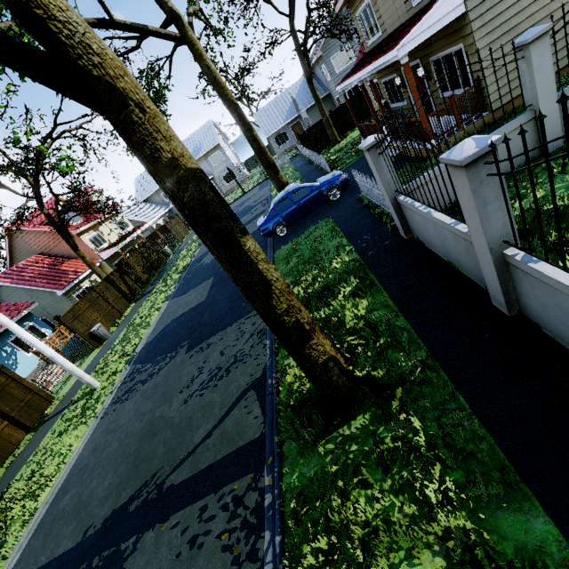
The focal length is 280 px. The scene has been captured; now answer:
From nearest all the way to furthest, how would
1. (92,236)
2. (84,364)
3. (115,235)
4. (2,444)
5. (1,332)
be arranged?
(2,444) → (84,364) → (1,332) → (92,236) → (115,235)

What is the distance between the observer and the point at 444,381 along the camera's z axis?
12.6 ft

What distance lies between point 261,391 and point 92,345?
565 inches

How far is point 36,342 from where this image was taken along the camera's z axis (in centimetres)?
1014

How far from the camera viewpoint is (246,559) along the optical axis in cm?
367

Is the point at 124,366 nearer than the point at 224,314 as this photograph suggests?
No

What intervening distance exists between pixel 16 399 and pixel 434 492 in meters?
15.6

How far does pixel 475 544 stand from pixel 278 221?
37.3ft

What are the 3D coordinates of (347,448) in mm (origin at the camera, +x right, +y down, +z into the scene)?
(874, 2286, 3965)

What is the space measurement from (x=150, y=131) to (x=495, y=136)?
3457 millimetres

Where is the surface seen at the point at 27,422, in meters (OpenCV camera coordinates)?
(-10.55, 5.67, 11.66)

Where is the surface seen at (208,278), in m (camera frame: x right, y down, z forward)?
(-3.91, -0.30, 14.65)

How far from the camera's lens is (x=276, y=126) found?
38688mm

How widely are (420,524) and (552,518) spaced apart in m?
1.11

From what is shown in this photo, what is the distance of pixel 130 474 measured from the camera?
6.24 m

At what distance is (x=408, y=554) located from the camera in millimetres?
2811

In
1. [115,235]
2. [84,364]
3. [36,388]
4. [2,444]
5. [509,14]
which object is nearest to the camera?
[509,14]

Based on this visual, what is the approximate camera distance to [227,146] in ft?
144

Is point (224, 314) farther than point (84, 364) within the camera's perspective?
No

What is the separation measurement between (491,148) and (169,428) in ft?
25.4

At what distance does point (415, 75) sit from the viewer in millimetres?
11680

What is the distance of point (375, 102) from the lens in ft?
63.2

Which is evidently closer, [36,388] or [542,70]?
[542,70]
